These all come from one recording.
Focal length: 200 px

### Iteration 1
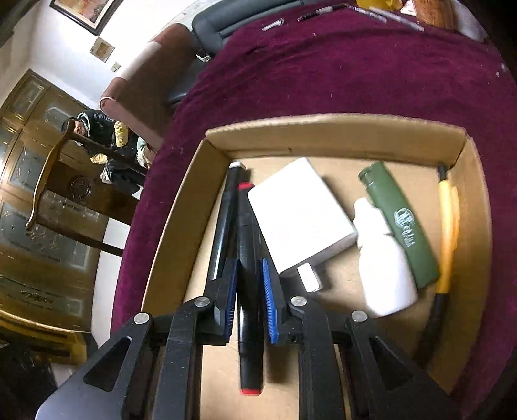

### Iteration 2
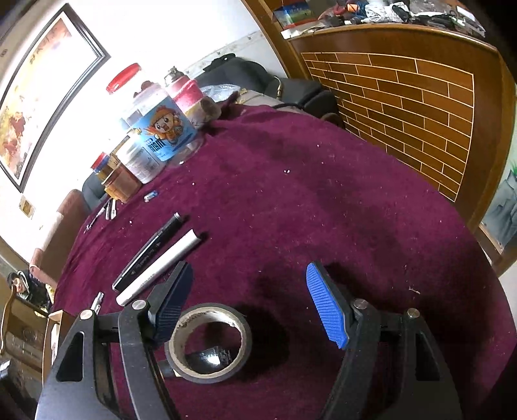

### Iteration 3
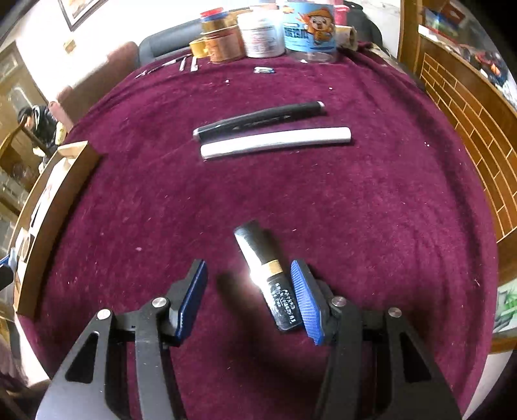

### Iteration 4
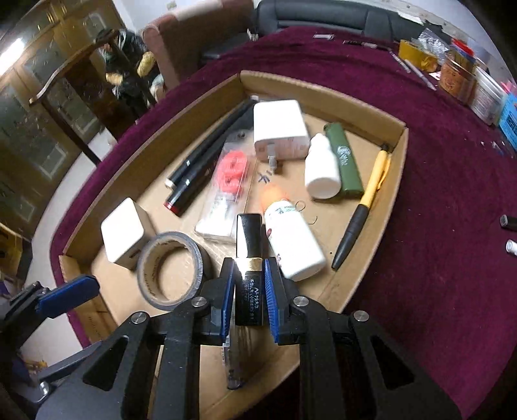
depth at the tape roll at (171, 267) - 142 millimeters
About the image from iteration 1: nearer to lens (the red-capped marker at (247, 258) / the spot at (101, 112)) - the red-capped marker at (247, 258)
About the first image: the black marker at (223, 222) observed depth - 134 millimeters
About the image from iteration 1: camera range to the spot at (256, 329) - 95 millimeters
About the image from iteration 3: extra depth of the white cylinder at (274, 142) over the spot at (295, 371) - 77 millimeters
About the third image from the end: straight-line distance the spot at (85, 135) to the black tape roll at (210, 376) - 1947 millimeters
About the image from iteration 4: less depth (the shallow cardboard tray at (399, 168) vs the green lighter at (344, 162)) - the shallow cardboard tray
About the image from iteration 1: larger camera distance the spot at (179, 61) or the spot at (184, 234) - the spot at (179, 61)
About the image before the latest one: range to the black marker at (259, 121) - 189 millimeters
